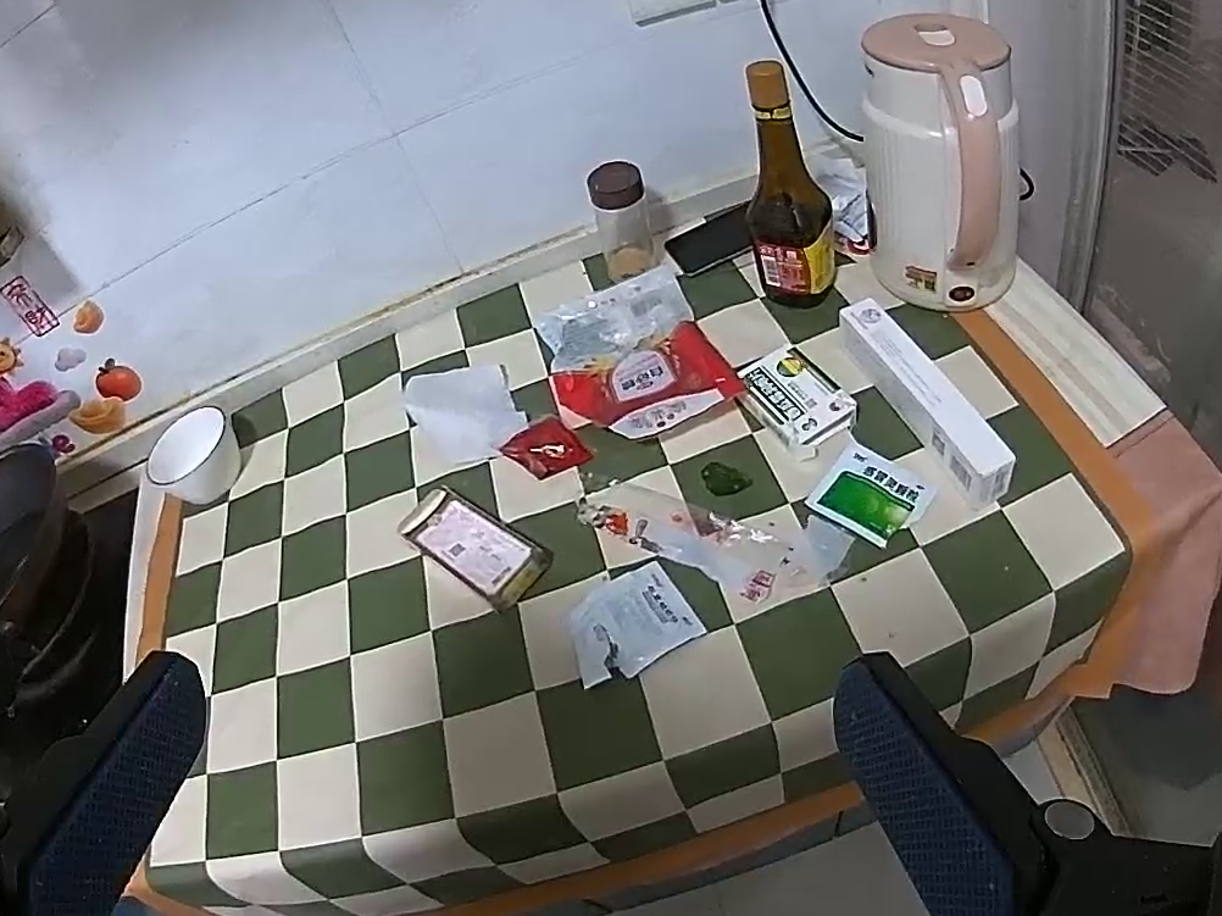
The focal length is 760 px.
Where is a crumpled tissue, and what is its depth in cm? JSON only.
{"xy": [460, 407], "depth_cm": 70.8}
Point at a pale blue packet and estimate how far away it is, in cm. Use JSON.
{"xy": [631, 617], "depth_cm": 51.7}
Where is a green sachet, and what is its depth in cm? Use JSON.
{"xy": [868, 499], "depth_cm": 50.8}
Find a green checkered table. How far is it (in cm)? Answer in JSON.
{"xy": [405, 737], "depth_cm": 51.0}
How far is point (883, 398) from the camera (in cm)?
56.0
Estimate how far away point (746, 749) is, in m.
0.439
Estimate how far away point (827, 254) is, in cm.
61.8
